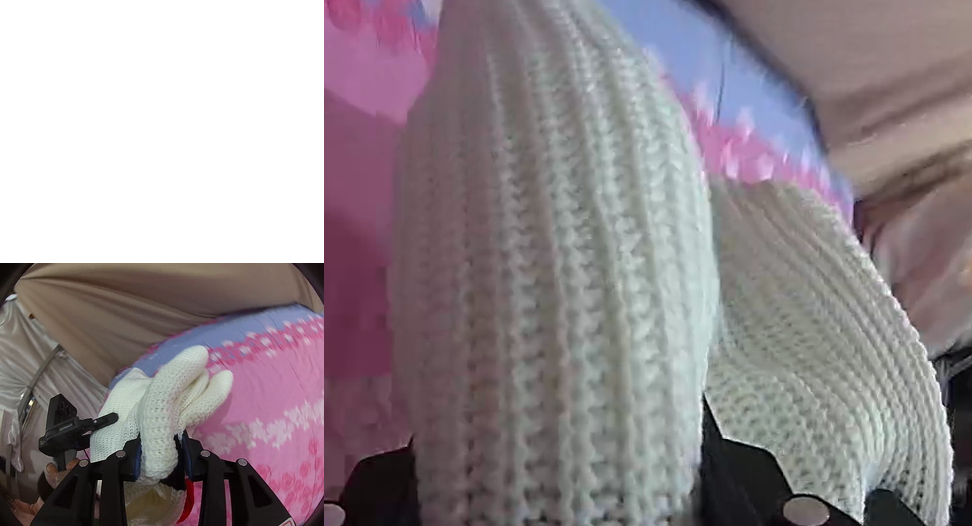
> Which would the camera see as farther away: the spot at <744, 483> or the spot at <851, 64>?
the spot at <851, 64>
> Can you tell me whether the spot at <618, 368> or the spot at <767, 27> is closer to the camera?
the spot at <618, 368>
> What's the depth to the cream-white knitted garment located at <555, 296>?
8.8 centimetres
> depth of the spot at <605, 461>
8.2 centimetres
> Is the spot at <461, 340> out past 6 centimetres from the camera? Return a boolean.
true
